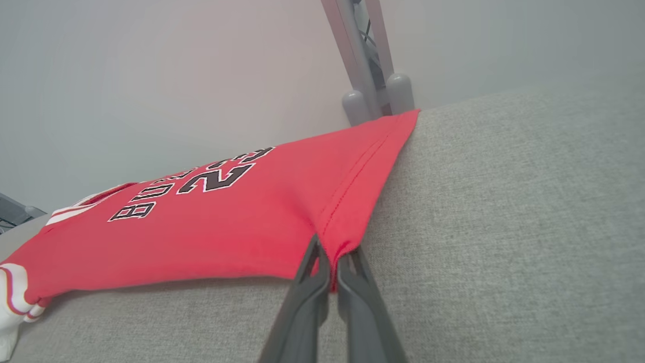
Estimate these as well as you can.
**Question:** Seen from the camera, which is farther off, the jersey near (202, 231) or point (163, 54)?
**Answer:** The more distant is point (163, 54).

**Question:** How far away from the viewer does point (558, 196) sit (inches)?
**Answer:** That's 4.9 inches.

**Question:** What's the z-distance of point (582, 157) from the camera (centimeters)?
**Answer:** Point (582, 157) sits about 13.5 centimeters away.

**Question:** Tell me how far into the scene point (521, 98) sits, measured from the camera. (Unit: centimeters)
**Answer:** Roughly 18.7 centimeters from the viewpoint.

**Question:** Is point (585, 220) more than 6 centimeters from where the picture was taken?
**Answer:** yes

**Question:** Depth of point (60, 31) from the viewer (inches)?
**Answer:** It's about 18.2 inches away.

